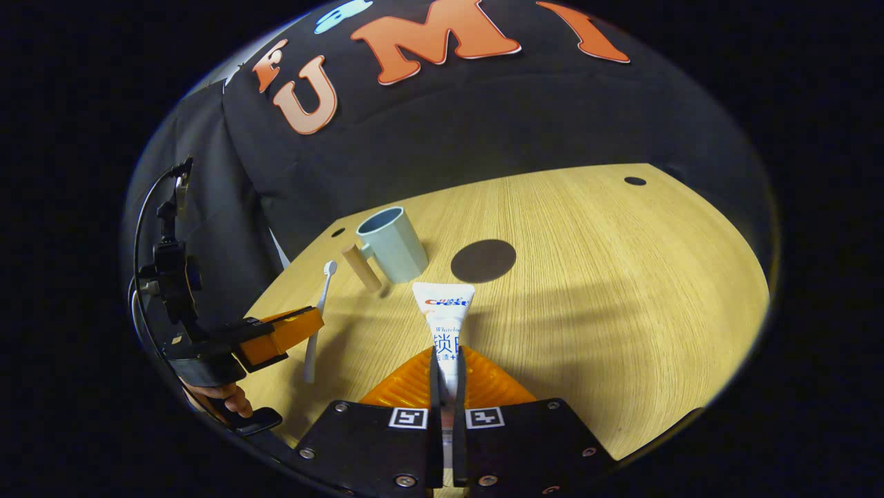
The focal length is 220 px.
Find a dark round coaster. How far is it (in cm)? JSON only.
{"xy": [483, 260], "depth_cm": 30.7}
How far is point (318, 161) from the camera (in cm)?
59.5
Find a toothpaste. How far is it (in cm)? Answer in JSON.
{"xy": [443, 298], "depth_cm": 16.6}
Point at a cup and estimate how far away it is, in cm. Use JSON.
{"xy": [388, 236], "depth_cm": 27.8}
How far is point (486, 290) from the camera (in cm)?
26.1
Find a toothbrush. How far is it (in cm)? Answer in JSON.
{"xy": [308, 360], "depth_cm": 18.5}
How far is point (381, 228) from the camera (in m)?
0.27
